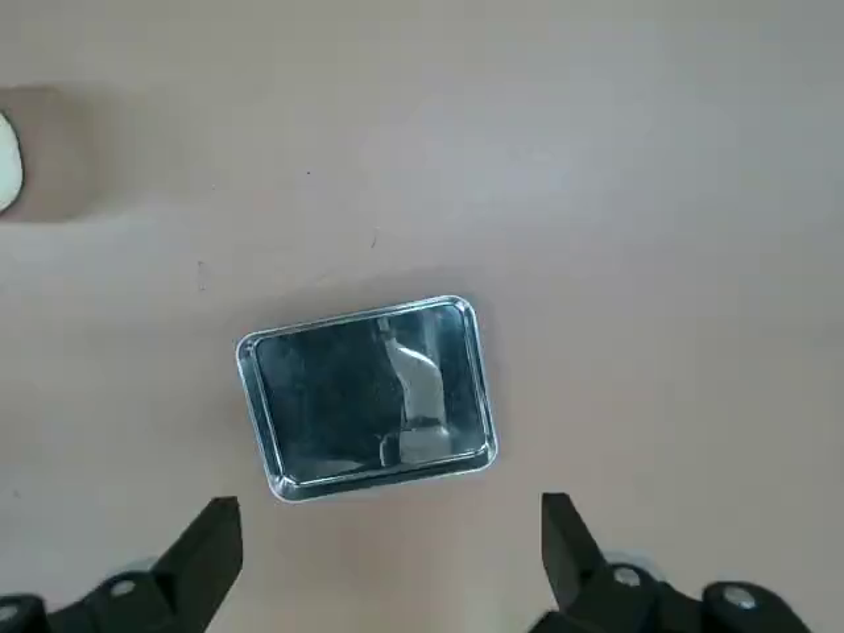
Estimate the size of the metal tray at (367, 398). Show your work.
Actual size ≈ 26.7 cm
Edge pixels: (253, 420), (484, 378)
Size in the image = √((484 − 253)² + (420 − 378)²) = 235 px
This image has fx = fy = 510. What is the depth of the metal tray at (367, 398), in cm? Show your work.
Depth = focal length × actual size / size in the image = 510 × 26.7 / 235 = 57.9 cm
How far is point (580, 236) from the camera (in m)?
0.553
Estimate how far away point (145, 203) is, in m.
0.548
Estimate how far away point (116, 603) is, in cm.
9.1
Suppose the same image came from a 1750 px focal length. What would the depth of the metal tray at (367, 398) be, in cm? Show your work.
Depth = focal length × actual size / size in the image = 1750 × 26.7 / 235 = 198.8 cm
